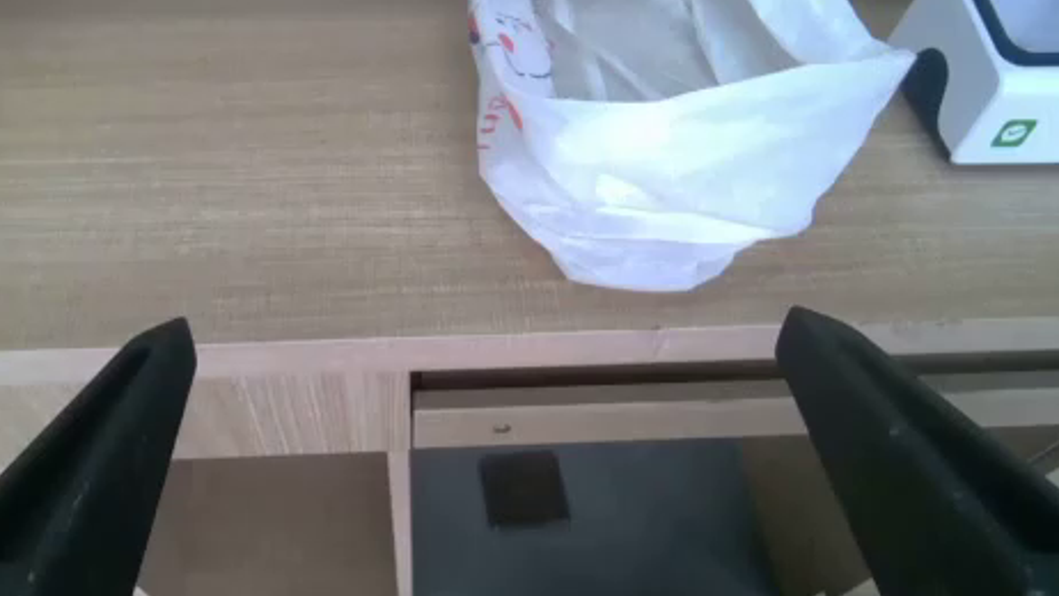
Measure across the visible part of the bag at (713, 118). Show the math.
Physical size ≈ 17.8 cm
Edge pixels: (477, 118), (874, 118)
Size in pixels = 874 - 477 = 397 px
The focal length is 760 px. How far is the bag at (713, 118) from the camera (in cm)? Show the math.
Distance = focal length · physical size / size in pixels = 760 · 17.8 / 397 = 34.1 cm
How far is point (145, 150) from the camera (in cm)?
41.7
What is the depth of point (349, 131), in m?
0.43
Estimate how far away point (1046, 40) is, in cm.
40.1
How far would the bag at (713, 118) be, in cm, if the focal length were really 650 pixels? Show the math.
Distance = focal length · physical size / size in pixels = 650 · 17.8 / 397 = 29.1 cm
